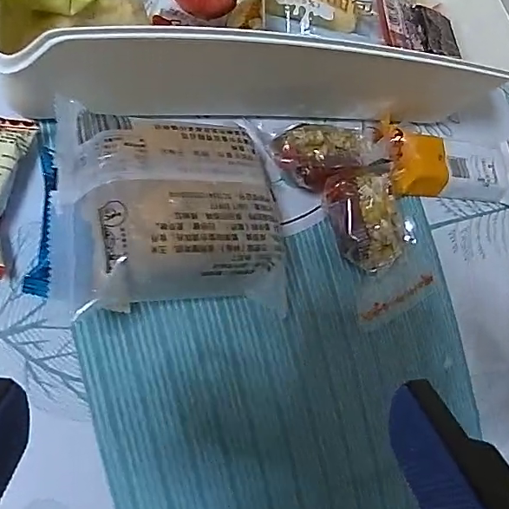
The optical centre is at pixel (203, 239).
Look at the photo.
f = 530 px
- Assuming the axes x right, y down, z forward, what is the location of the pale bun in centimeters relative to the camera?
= (-1.1, -1.3, 22.0)
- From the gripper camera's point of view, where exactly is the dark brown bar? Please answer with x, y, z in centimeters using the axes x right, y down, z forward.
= (14.9, -14.2, 30.6)
